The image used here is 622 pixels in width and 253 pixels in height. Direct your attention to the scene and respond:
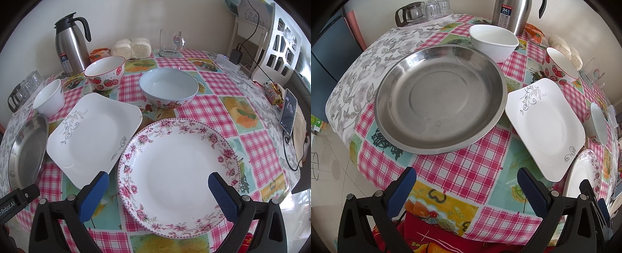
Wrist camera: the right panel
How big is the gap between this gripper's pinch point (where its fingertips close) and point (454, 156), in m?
0.045

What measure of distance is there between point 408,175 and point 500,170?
13.0 cm

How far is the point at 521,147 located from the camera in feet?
0.592

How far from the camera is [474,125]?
0.184m

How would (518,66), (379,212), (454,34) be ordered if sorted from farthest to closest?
(454,34)
(518,66)
(379,212)

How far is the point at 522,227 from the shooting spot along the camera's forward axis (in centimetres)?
13.8

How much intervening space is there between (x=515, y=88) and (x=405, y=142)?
0.733 feet

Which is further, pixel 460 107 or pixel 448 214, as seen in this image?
pixel 460 107

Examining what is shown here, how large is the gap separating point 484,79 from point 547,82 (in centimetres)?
13.9

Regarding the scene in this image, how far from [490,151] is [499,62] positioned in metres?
0.206

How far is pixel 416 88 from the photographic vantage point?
207 mm

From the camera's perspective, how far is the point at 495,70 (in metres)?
0.189

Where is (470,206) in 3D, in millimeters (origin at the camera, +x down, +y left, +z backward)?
(105, -7, -151)

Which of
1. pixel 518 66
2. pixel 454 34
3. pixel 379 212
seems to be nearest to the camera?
pixel 379 212

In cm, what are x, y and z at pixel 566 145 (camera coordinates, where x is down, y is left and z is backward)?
(2.3, -20.1, -17.5)

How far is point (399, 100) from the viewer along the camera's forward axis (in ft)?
0.653

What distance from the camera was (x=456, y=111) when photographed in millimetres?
195

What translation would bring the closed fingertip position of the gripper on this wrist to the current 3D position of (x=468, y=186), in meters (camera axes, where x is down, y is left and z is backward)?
(0.041, -0.004, -0.029)

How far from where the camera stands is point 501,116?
19.6 centimetres

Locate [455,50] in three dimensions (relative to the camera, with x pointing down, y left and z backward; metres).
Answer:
(-0.179, 0.023, -0.212)

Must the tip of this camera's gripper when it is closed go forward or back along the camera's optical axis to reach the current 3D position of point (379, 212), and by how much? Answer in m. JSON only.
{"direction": "back", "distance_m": 0.087}

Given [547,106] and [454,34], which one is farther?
[454,34]

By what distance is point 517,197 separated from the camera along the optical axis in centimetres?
15.6

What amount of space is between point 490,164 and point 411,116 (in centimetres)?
15.2

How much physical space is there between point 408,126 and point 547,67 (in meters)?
0.331

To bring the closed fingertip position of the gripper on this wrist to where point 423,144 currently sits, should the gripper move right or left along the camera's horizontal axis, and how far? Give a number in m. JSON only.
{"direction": "left", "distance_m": 0.062}

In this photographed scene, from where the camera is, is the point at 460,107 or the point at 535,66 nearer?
the point at 460,107
